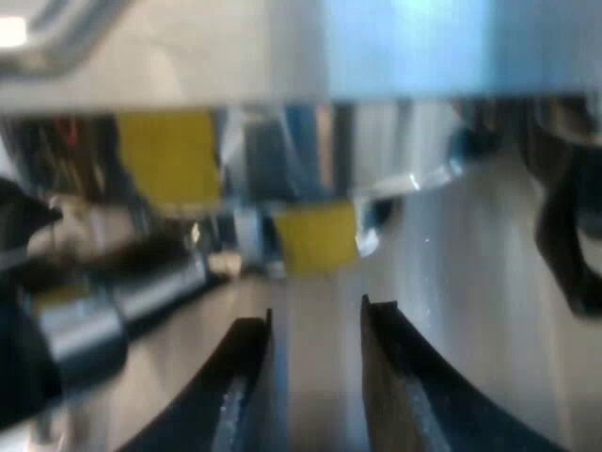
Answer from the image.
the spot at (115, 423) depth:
21.9 centimetres.
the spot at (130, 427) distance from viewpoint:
21.9 centimetres.
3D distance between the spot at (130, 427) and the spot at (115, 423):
0.6 centimetres.
